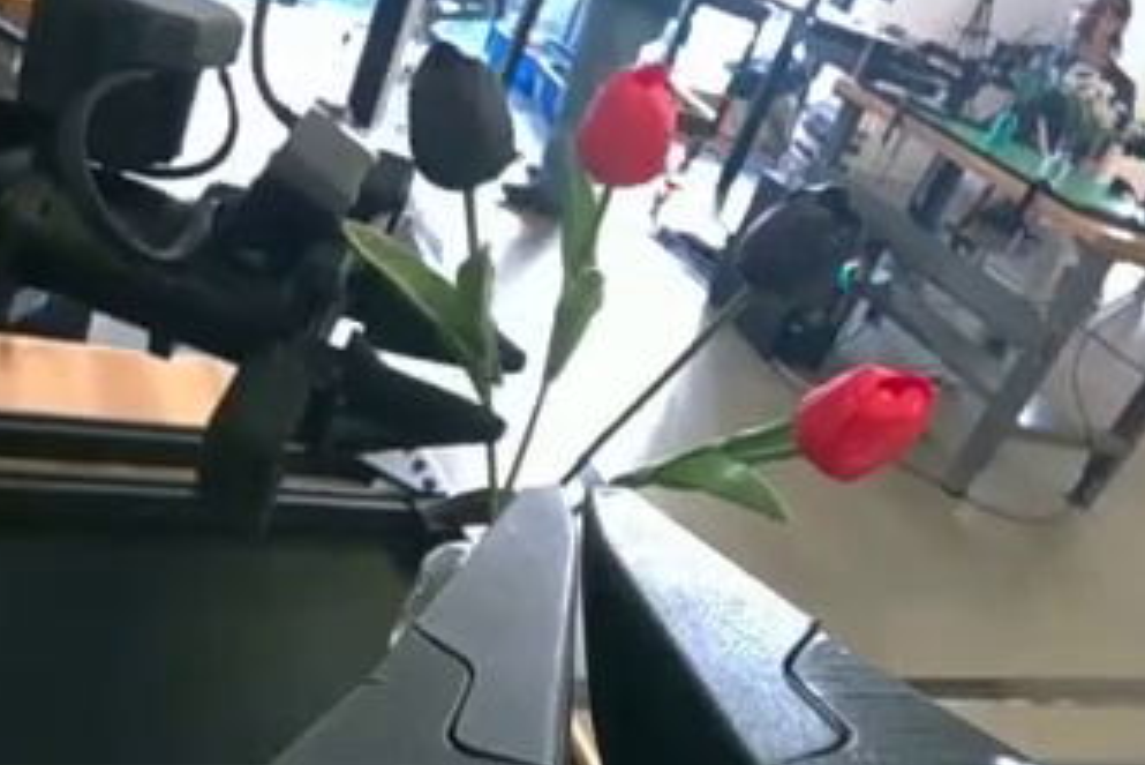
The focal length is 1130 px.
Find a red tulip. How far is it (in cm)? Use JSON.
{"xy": [863, 413], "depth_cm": 37.4}
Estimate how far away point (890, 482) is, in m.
3.11
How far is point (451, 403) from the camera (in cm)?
44.3
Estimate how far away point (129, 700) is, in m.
0.51
